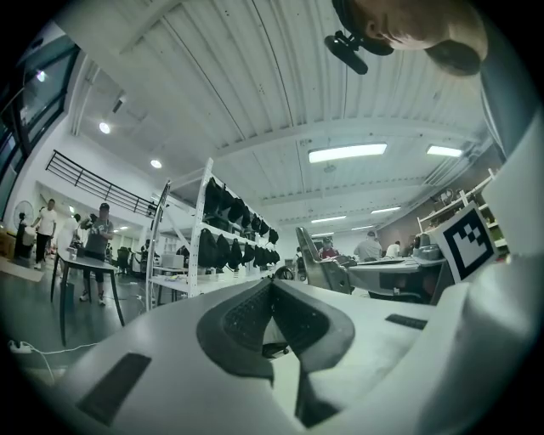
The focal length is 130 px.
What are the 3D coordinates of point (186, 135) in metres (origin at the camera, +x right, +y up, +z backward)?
(-1.251, 1.201, -1.503)

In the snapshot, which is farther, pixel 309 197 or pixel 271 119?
pixel 309 197

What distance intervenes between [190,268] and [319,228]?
194.13 inches

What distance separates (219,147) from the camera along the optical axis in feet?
6.173

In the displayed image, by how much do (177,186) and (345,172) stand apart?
3.078 meters

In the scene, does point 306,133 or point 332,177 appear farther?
point 332,177

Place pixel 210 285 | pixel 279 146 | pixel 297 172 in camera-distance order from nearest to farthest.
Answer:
1. pixel 210 285
2. pixel 279 146
3. pixel 297 172

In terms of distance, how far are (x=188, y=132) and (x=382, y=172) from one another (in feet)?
13.259

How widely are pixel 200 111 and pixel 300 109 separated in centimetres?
129.6

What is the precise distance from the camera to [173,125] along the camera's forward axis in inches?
51.19

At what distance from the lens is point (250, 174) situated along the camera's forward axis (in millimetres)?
2609

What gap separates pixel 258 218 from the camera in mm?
1732

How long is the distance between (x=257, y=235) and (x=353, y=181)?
2740mm

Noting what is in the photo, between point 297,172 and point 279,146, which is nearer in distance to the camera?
point 279,146

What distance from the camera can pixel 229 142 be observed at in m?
1.811

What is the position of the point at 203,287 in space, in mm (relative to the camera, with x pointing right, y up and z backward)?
(-446, -467, -724)

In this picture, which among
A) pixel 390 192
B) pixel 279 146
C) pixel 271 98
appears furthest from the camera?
pixel 390 192

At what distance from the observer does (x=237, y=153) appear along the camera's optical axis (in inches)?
70.94

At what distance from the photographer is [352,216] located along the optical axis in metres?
4.455

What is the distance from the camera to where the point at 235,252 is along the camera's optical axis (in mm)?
1082

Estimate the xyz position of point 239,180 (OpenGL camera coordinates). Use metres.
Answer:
(-0.723, 0.815, -2.778)

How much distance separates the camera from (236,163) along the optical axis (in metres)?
2.269

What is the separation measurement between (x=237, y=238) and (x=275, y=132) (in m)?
1.516
